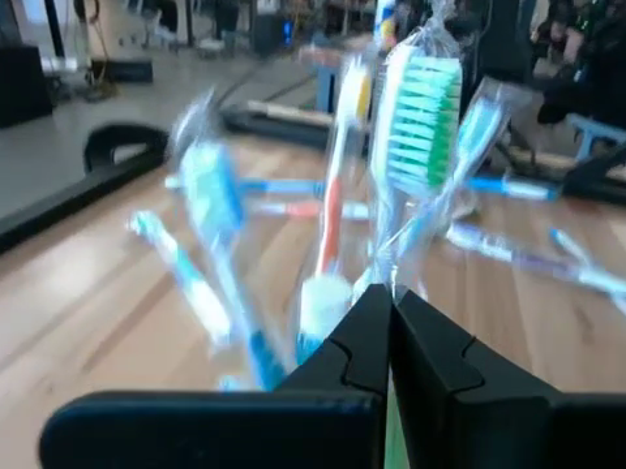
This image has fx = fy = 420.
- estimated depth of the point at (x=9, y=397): 24 cm.
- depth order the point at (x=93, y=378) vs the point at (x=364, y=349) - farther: The point at (x=93, y=378).
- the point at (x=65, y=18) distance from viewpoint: 422 cm.
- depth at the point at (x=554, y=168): 58 cm.
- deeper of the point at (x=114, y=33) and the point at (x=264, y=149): The point at (x=114, y=33).
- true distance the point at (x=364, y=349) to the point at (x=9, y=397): 25 cm.
